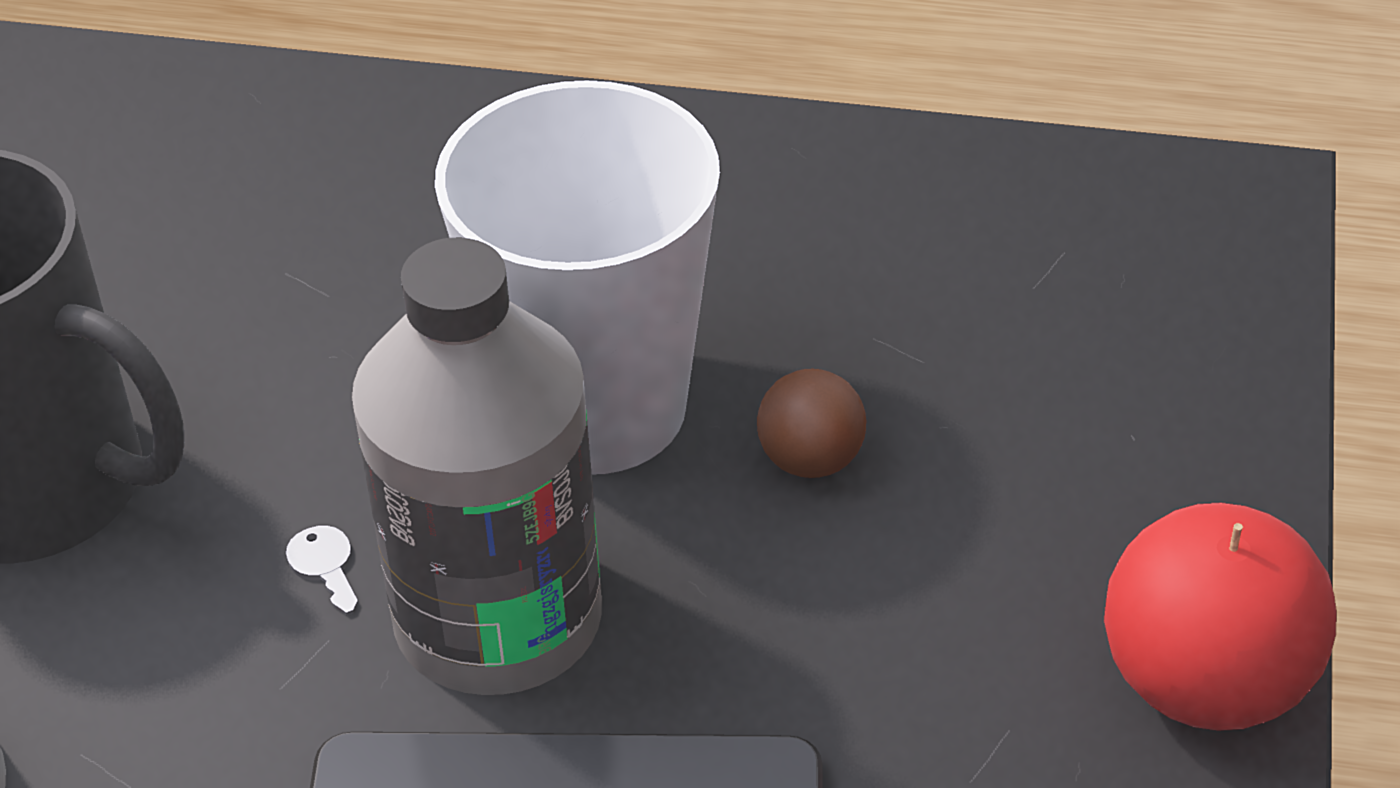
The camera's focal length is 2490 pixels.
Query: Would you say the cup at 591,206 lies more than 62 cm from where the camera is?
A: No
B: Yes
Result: B
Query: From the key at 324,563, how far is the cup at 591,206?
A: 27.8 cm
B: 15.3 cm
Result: B
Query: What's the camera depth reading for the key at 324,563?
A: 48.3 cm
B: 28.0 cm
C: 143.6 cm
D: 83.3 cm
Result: D
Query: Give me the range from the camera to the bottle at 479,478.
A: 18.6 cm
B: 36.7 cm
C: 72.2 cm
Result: C
